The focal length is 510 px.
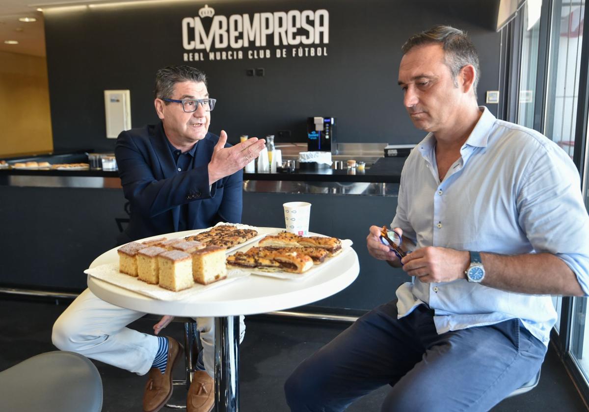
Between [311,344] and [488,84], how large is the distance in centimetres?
353

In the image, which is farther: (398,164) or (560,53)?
(398,164)

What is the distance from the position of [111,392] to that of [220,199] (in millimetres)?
1228

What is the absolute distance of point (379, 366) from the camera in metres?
1.75

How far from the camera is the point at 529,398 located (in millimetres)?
2682

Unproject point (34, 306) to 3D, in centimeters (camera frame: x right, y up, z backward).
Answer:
(-206, -80, -404)

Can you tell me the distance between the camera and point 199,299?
1425 mm

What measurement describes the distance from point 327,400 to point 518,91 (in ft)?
13.8

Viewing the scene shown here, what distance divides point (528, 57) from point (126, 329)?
13.1ft

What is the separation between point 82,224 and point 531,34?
4054mm

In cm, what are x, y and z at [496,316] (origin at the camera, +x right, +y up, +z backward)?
(63, -34, -158)

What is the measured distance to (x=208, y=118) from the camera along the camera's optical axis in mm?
2564

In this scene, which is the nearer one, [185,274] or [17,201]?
[185,274]

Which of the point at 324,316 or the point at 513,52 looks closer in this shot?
the point at 324,316

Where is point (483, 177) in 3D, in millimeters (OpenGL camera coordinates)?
(610, 93, -1645)

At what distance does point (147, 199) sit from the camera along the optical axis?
2338 millimetres

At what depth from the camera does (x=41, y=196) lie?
412 cm

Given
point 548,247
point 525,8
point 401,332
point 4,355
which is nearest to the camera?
point 548,247

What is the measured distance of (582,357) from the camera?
9.45 feet

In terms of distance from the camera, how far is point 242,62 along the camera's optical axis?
586cm

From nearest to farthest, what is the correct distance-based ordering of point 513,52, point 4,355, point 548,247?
point 548,247
point 4,355
point 513,52

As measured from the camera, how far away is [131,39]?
613 cm

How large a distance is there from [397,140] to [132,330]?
158 inches
